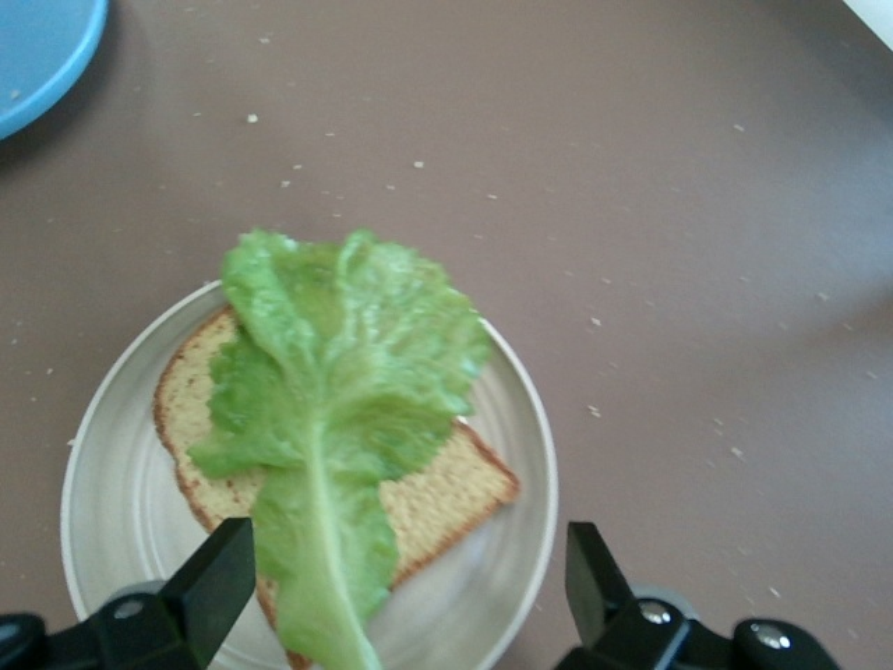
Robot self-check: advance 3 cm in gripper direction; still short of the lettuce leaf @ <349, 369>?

Yes.

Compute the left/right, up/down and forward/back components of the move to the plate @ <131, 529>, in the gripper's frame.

The TCP reaches the plate @ <131, 529> after a tool-frame translation of 11.7 cm to the left, 2.4 cm down and 5.0 cm forward.

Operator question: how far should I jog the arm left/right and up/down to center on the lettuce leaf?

Go 2.8 cm to the left and 4.2 cm up.

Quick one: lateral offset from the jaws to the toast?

Approximately 0.6 cm to the right.

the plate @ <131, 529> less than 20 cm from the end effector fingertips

Yes.

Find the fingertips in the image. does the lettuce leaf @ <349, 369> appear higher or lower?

The lettuce leaf @ <349, 369> is higher in the image.

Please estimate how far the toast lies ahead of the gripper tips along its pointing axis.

Estimated 5.8 cm.

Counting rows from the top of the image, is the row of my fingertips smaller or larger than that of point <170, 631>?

The row number is smaller for the fingertips.

